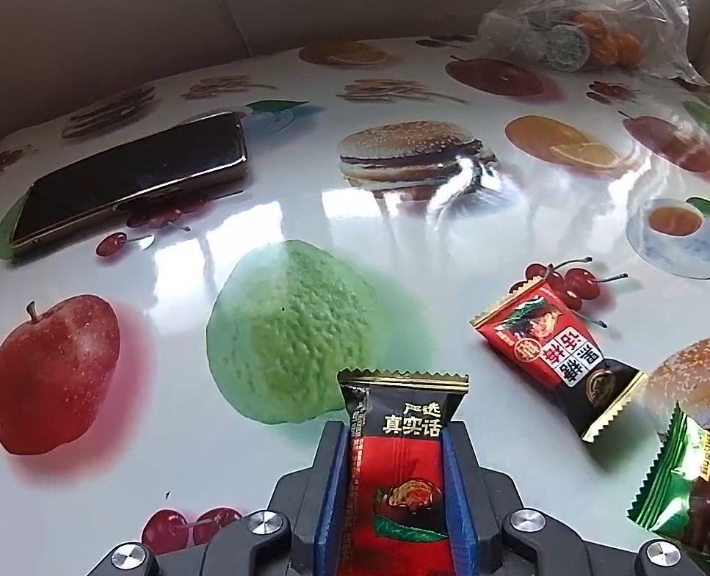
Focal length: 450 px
Distance from camera to the point at (x=29, y=307): does it exceed 14 inches?
Nope.
Length of the straight line joining the point at (x=105, y=119) and the phone near (x=129, y=182), in inches?
5.5 inches.
What distance separates the printed tabletop near (x=158, y=270) from the camera, in inches?
8.0 inches.
What depth does the camera see the phone near (x=129, y=182) at, in inches?
9.5 inches.
I need the actual distance from the printed tabletop near (x=158, y=270) to the point at (x=507, y=513), not the on-screen one. Use inches.
7.3 inches.
